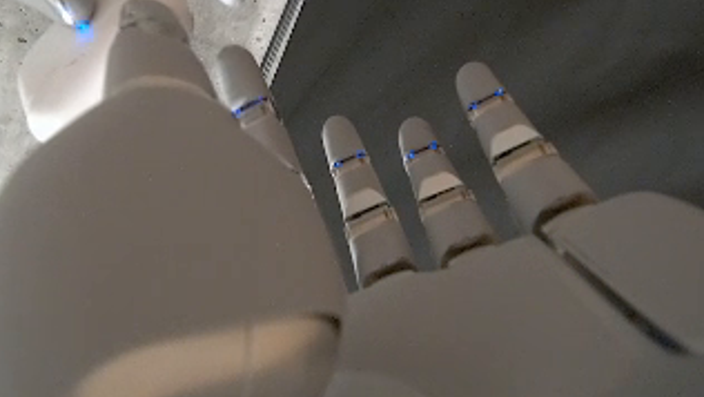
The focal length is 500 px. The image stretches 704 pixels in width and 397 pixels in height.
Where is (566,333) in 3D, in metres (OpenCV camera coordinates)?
(0.026, 0.015, 0.063)

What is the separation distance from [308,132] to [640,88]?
0.475 meters

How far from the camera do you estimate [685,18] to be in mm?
418

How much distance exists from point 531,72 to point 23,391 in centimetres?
54.0

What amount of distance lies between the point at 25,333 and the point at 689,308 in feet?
0.233

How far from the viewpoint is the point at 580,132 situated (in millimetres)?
491

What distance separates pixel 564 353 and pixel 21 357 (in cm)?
5.8

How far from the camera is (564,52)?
49.2cm

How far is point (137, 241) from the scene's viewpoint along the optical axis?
0.049 metres

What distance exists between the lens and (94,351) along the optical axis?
0.145 ft

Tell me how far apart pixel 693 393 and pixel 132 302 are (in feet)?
0.190

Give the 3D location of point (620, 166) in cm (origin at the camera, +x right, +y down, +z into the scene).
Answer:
(24.9, -2.9, 46.8)

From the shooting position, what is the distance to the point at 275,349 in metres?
0.051

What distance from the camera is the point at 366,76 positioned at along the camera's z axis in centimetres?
68.9

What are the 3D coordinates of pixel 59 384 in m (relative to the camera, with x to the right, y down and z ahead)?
(-0.025, 0.015, 0.043)

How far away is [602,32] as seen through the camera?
465mm

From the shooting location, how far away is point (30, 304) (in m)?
0.046

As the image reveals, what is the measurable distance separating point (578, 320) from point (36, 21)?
805mm
